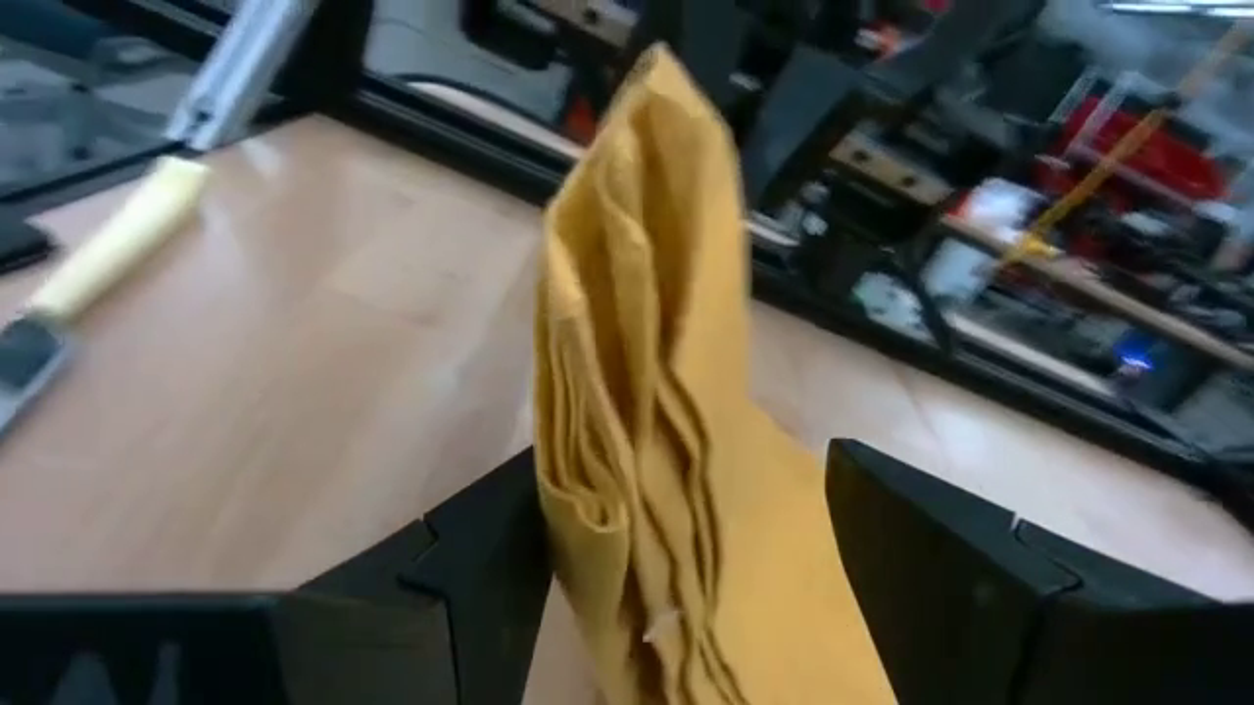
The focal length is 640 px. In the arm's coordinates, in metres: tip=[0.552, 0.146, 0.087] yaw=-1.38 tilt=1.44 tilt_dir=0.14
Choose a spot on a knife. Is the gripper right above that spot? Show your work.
Knife: pixel (36, 341)
Where the gripper would land: below the image
Offset right in the image ≈ -0.157 m
Offset up in the image ≈ 0.066 m
Image right, in the arm's axes = (cos(yaw), sin(yaw)) = (cos(-1.38), sin(-1.38)) = (0.190, -0.982)
Image up, in the arm's axes = (-sin(yaw), cos(yaw)) = (0.982, 0.190)
Move = offset right · image right + offset up · image up = -0.157 · (0.190, -0.982) + 0.066 · (0.982, 0.190) = (0.035, 0.167) m
Goal = tip + move = (0.552, 0.146) + (0.035, 0.167) = (0.587, 0.313) m
Distance to move = √(0.035² + 0.167²) = 0.171 m
Lined up (within 0.02 m)? 0.171 ≥ 0.02, so no
